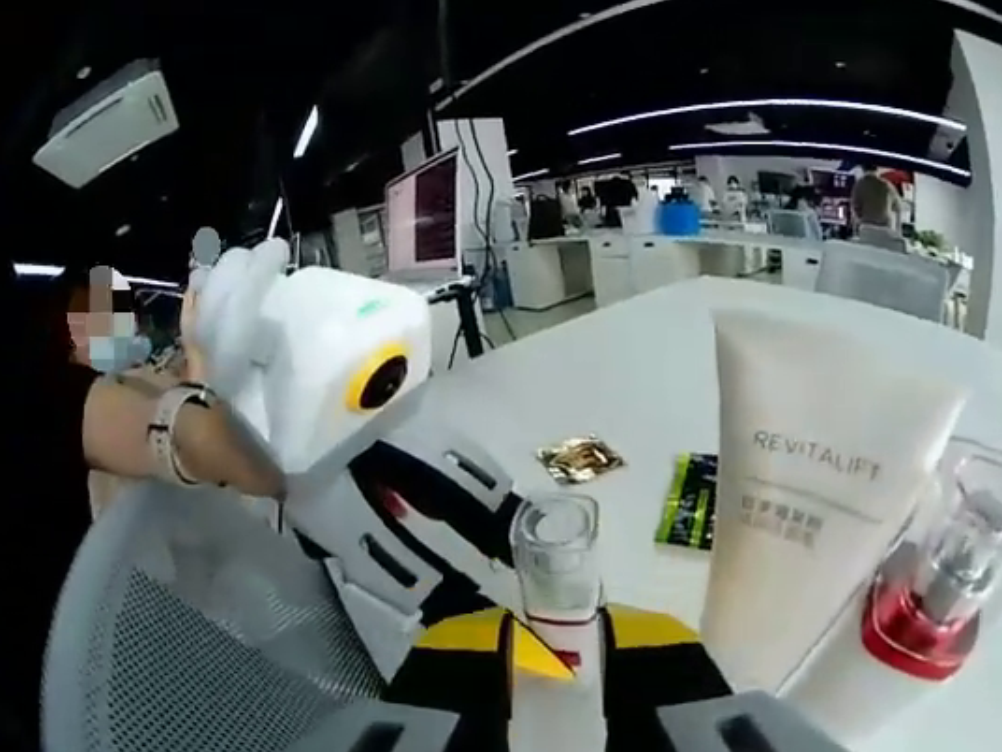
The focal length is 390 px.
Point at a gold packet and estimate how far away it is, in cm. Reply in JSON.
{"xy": [576, 461], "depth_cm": 35.8}
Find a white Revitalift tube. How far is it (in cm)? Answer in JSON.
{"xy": [834, 433], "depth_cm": 6.9}
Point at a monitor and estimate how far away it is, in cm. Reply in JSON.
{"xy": [423, 199], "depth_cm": 61.4}
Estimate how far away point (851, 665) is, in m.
0.147
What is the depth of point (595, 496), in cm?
31.4
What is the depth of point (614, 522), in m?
0.285
